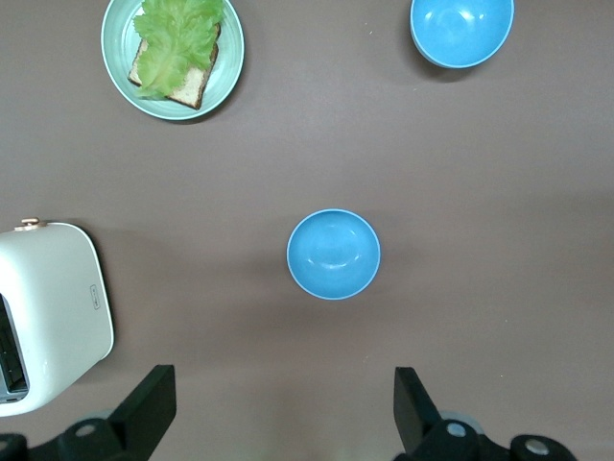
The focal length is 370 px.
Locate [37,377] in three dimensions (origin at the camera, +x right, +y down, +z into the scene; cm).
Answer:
(-33.5, 17.6, 45.4)

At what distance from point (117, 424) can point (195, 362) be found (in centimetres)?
54.9

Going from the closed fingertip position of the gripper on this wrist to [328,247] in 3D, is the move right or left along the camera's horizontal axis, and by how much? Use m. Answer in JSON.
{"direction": "right", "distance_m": 0.039}

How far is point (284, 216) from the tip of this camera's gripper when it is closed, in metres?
0.423

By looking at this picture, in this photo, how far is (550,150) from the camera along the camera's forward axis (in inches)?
21.82

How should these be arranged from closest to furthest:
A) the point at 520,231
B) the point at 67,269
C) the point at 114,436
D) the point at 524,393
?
1. the point at 114,436
2. the point at 67,269
3. the point at 520,231
4. the point at 524,393

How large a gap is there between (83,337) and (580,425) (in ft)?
2.675

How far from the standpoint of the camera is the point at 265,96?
1.792 feet

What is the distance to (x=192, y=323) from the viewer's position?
1.996 feet

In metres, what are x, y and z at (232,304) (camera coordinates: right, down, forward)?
(-0.125, 0.114, 0.602)

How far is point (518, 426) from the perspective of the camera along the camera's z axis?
63.6 cm

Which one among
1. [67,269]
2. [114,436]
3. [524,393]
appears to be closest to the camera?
[114,436]

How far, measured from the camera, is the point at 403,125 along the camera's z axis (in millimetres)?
551

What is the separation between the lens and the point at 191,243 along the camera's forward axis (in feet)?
1.921

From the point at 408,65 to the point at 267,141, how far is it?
23.3 cm

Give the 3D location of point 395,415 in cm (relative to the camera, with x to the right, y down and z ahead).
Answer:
(3.4, 7.1, 14.6)

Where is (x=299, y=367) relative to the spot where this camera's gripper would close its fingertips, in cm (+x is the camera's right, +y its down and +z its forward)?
(-0.7, 15.9, 45.6)

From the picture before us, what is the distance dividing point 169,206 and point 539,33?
600mm

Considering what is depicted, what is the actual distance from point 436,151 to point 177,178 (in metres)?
0.395

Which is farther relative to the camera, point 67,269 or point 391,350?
point 391,350

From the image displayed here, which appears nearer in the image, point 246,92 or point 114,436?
point 114,436

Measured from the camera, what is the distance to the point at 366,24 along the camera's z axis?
0.528 meters

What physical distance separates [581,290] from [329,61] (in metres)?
0.534

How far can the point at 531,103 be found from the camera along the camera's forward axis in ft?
1.782

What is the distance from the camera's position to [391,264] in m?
0.588

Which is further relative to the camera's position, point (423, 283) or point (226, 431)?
point (226, 431)

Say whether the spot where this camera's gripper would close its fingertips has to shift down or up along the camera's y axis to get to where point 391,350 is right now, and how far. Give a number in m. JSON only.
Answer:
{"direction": "down", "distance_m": 0.128}
